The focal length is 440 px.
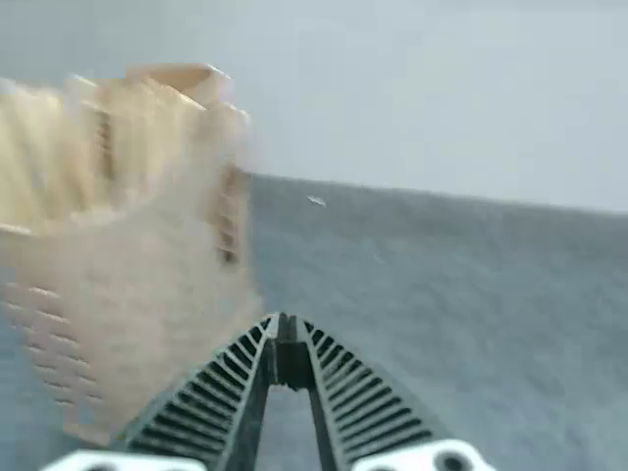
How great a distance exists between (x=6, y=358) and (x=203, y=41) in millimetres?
340

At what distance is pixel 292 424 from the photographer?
0.261 meters

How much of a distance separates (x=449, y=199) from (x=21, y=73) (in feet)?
1.771

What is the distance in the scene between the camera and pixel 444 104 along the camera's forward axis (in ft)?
1.426

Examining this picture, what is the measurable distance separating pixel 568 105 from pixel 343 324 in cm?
29.0

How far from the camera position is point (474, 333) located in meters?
0.321

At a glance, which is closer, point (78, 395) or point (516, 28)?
point (78, 395)

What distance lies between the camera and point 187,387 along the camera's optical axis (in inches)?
3.64

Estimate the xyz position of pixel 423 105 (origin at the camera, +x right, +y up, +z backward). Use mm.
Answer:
(97, 130, -440)

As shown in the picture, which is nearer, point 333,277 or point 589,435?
point 589,435

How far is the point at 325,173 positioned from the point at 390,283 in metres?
0.191

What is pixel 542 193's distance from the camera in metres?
0.461

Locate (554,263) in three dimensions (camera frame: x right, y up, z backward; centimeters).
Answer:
(20.0, -2.4, -38.7)

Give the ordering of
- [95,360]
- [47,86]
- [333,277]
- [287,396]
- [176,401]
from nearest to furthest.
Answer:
[176,401]
[95,360]
[287,396]
[333,277]
[47,86]

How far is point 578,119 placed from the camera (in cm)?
41.1

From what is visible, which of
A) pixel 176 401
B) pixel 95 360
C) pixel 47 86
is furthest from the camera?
pixel 47 86

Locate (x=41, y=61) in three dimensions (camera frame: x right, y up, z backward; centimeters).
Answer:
(-34.0, 20.9, -52.9)

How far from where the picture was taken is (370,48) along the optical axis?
0.422 meters

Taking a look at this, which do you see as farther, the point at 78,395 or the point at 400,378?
the point at 400,378

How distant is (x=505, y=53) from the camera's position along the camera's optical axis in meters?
0.395

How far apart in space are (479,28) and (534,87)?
0.074 m

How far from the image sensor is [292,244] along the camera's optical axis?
1.351 ft

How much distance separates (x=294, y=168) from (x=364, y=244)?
0.518 feet
